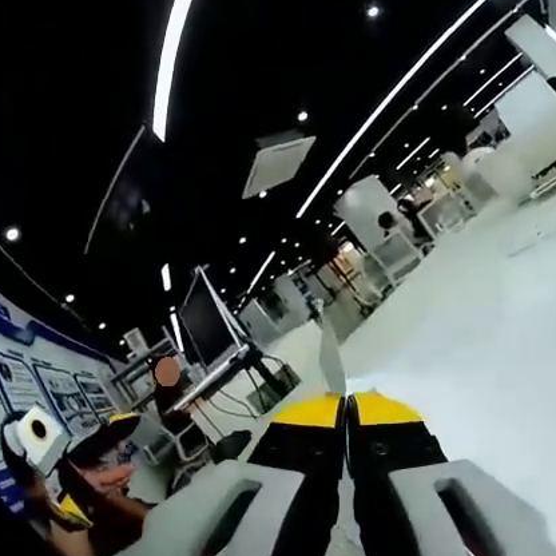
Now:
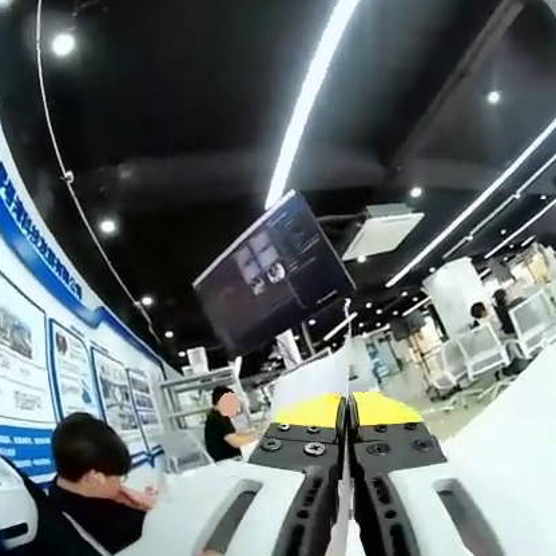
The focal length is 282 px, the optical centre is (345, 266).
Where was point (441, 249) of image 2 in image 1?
[344, 170]
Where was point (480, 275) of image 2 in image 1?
[391, 192]
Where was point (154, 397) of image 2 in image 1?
[110, 395]
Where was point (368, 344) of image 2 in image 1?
[295, 280]
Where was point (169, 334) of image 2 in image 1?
[102, 326]
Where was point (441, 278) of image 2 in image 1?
[351, 199]
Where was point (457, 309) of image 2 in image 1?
[371, 225]
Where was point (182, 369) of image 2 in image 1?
[126, 357]
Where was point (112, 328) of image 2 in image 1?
[48, 338]
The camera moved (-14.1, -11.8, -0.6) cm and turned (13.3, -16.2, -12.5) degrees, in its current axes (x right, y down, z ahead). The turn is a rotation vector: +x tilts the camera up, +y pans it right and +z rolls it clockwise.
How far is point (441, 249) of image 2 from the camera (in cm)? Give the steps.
In image 1: (344, 170)
Lens distortion: small
With the camera's turn undone = (344, 170) rotated by (-13.3, 16.2, 12.5) degrees = (438, 247)
Shift in x = 438 - 441 = -3 px, too small to triangulate
Depth: about 526.1 cm
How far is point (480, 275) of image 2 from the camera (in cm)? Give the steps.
In image 1: (391, 192)
Lens distortion: too large to triangulate
Depth: about 568.2 cm
